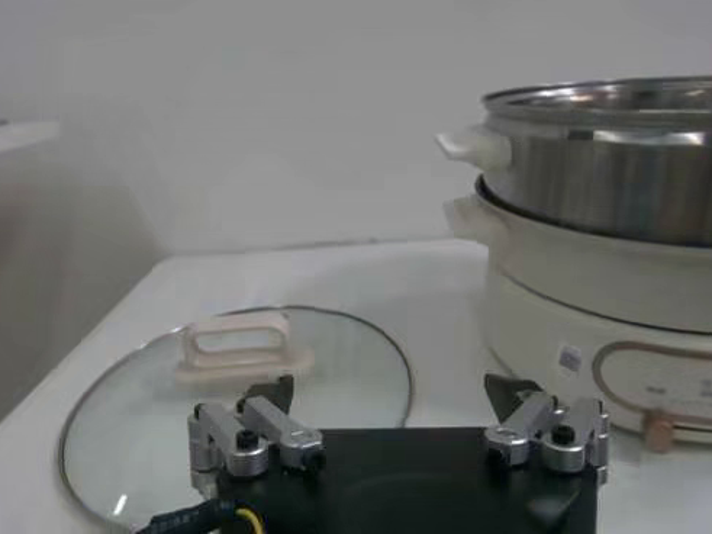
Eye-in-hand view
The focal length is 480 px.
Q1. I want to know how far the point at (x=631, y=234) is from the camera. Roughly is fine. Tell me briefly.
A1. 27 cm, roughly.

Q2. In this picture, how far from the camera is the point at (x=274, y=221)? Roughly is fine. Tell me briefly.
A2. Estimated at 70 cm.

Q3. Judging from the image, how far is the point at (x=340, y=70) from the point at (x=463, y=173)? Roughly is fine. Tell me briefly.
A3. About 22 cm, straight-line.

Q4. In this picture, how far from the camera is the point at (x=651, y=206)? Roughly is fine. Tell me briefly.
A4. Roughly 26 cm from the viewpoint.

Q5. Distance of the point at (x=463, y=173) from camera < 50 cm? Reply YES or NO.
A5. NO

